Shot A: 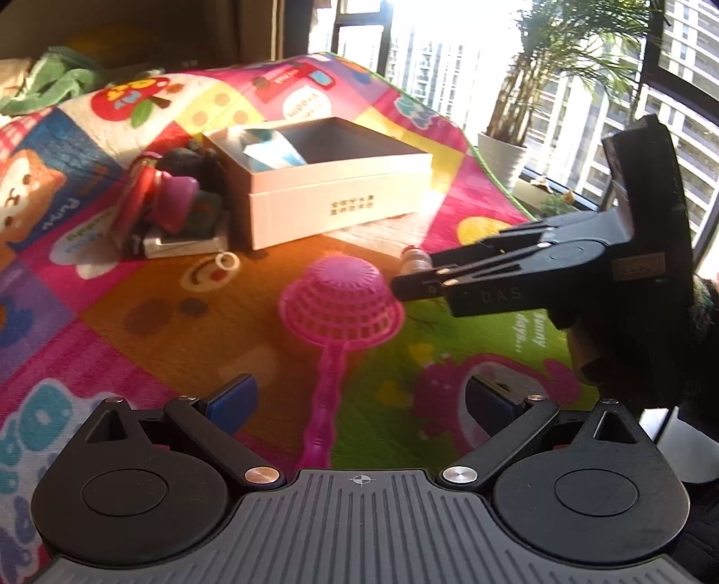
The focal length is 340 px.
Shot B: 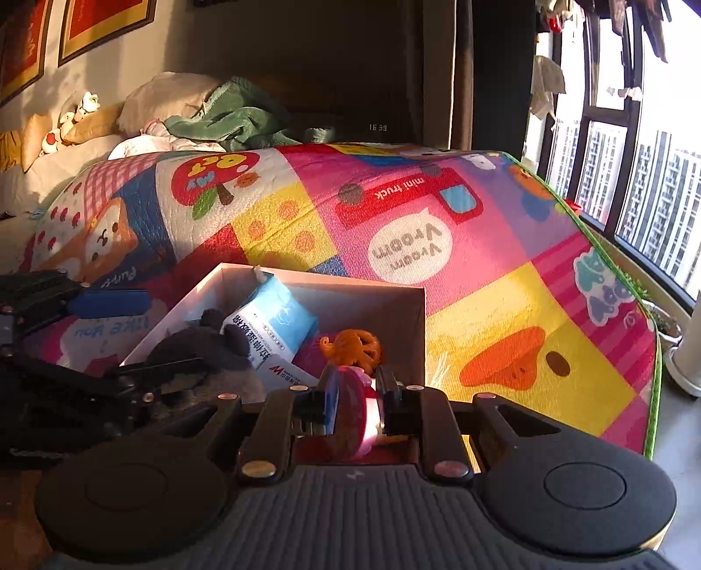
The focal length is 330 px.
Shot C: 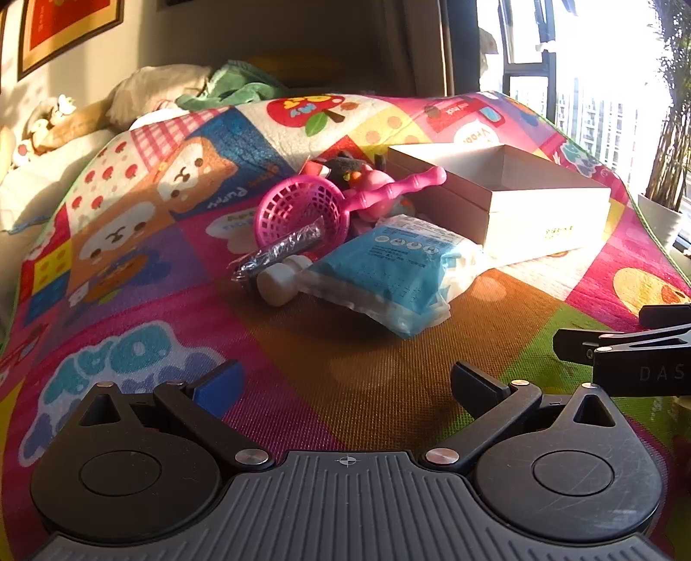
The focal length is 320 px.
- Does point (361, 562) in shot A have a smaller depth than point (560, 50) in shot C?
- Yep.
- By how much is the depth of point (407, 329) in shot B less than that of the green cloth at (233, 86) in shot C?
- 21.9 in.
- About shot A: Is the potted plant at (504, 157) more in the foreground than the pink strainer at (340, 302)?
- Nope.
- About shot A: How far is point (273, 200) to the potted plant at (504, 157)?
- Approx. 66.4 in.
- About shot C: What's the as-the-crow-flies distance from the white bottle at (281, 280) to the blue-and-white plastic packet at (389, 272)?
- Approx. 2.8 in.
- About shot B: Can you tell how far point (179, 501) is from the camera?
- Approx. 1.7 in.
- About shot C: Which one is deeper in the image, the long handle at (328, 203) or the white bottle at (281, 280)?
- The long handle.
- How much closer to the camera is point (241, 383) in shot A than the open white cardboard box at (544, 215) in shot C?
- 5.0 in.
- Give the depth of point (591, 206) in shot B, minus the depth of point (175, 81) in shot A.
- 73.7 in.
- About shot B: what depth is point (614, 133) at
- Approx. 69.2 in.
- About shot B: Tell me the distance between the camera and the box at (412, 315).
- Approx. 10.7 in.
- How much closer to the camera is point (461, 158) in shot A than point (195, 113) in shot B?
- 9.0 in.
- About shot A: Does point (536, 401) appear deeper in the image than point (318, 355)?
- Nope.
